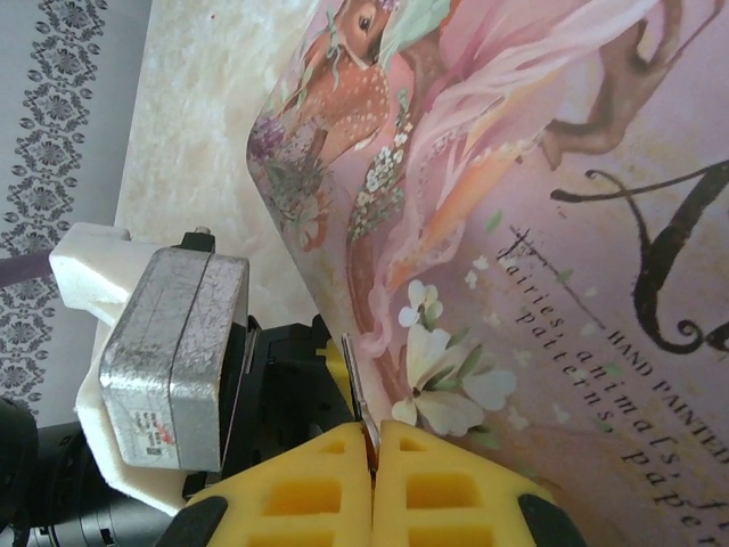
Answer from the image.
Estimate how far from the lens point [445, 205] is.
Answer:
9.5 cm
From this vantage point, how far off is point [600, 177]?
Answer:
7.4 cm
Need depth of point [231, 482] from the camera.
Answer:
6.8 cm
From where this photo was taken, how far away is point [85, 140]?
Answer:
59.8 cm
